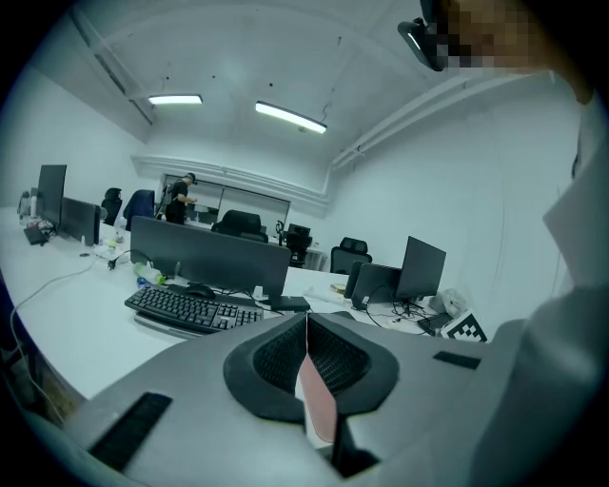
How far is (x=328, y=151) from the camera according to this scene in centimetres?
321.4

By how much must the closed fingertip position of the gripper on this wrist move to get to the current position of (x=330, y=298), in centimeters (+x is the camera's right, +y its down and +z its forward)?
(12.9, 25.2, 65.1)

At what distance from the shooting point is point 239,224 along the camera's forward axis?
3.952 ft

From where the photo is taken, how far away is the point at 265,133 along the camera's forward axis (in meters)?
2.909

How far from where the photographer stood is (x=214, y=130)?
2563 mm

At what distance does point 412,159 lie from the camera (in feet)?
4.999

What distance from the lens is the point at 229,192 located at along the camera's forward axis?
3247 mm

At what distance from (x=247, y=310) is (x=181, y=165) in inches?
153.67

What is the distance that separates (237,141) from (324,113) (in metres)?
2.115

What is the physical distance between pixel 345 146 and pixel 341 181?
841 millimetres

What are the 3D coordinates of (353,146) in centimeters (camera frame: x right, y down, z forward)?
(84.0, -171.1, 219.3)

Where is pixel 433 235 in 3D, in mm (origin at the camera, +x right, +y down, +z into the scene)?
(1330, -83, 1208)

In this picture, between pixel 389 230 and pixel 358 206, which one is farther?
pixel 358 206

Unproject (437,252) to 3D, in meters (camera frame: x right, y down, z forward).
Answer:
(0.947, 0.066, 0.823)

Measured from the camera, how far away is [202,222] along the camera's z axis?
3074 mm

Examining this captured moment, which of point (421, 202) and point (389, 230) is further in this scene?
point (389, 230)

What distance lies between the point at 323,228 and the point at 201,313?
3.697 m

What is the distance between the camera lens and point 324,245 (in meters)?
3.583

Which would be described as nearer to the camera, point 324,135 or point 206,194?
point 324,135

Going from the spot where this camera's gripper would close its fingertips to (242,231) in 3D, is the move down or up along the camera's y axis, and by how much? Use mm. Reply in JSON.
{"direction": "up", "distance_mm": 160}

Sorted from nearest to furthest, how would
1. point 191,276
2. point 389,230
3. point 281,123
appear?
point 191,276 < point 389,230 < point 281,123

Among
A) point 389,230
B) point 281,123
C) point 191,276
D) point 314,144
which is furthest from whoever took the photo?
point 314,144

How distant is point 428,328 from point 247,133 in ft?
14.192

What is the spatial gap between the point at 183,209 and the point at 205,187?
4.221 ft

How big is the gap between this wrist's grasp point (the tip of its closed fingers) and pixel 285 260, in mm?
541

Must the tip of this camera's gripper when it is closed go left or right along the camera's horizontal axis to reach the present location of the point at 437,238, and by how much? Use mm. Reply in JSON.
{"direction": "right", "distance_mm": 1328}

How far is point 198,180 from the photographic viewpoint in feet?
9.680
